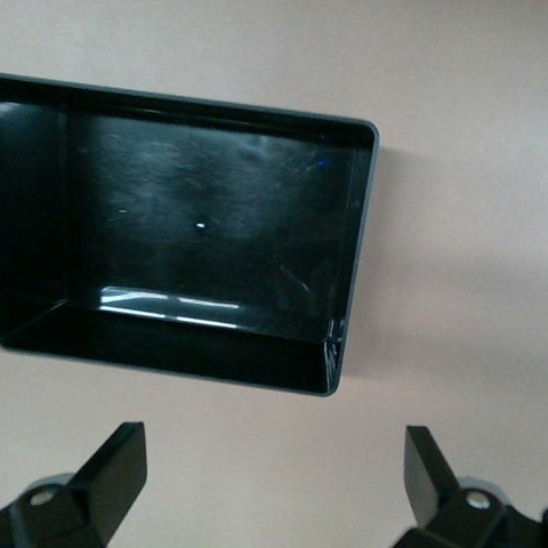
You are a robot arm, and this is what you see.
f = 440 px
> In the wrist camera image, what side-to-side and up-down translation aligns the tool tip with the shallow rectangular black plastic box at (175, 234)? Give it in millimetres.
left by 131 millimeters, then up by 67 millimeters
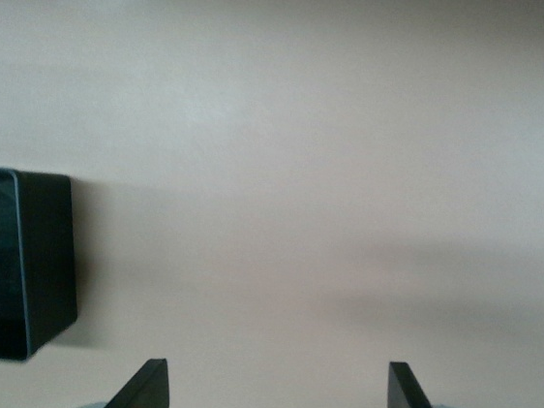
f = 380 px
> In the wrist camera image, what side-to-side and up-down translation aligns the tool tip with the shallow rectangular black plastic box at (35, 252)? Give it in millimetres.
left by 327 millimeters, then up by 2 millimeters
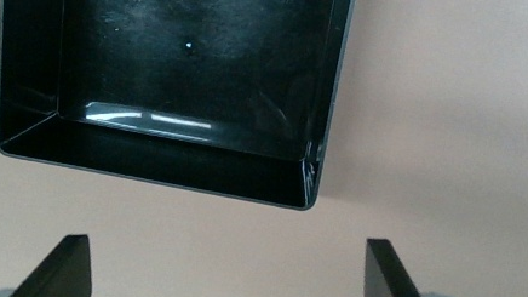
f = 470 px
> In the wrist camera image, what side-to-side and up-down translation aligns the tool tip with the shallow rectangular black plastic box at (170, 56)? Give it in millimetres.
left by 92 millimeters, then up by 43 millimeters
